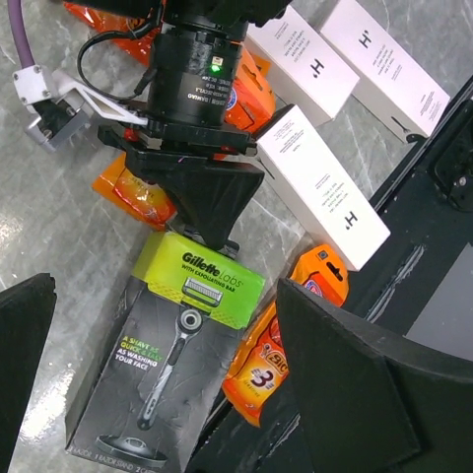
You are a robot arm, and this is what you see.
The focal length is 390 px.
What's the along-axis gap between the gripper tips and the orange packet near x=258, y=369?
Around 5.1 cm.
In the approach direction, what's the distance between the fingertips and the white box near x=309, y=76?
Around 27.2 cm.
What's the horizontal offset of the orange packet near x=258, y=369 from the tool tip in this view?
Right: 7.7 cm.
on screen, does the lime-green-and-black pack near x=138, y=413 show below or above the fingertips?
Below.
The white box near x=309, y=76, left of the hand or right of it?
Right.
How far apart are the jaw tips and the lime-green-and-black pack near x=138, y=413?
Around 19.0 cm.
